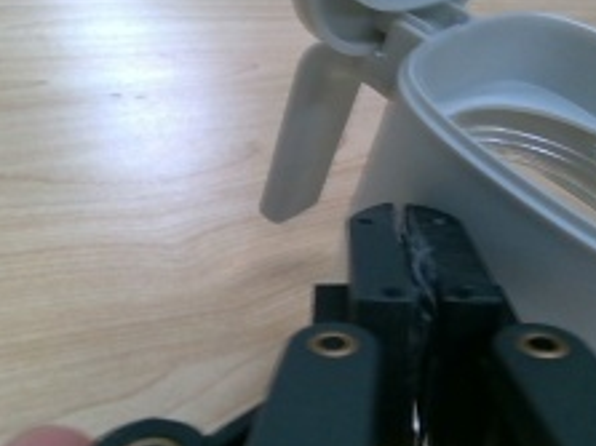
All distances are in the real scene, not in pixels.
Between the point at <223, 9> and the point at <530, 300>, what's the distance?
=> The Euclidean distance from the point at <223, 9> to the point at <530, 300> measures 0.285 m.
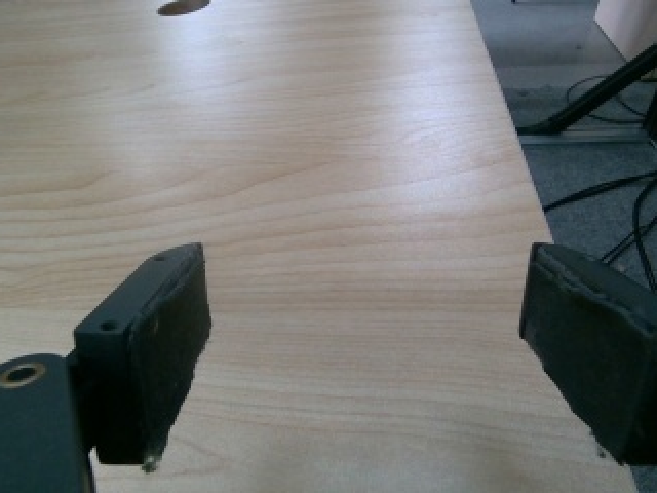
Between the point at <504, 444> and the point at <148, 298>, what's the distance?
=> The Euclidean distance from the point at <504, 444> to the point at <148, 298> measures 0.095 m.
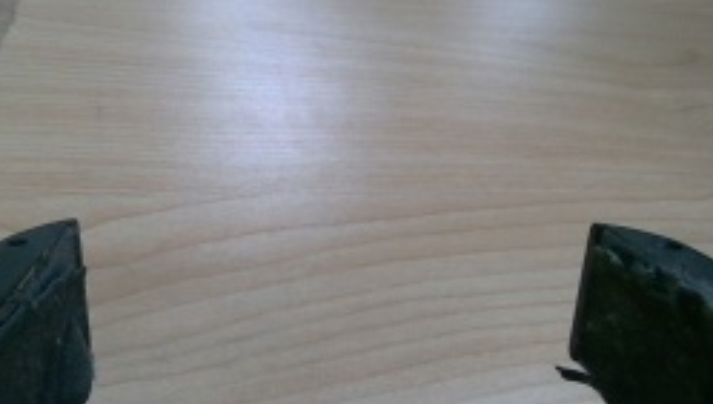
Between the point at <373, 110> and the point at <47, 293>, what's the distance?
=> The Euclidean distance from the point at <373, 110> to the point at <47, 293> measures 0.155 m.
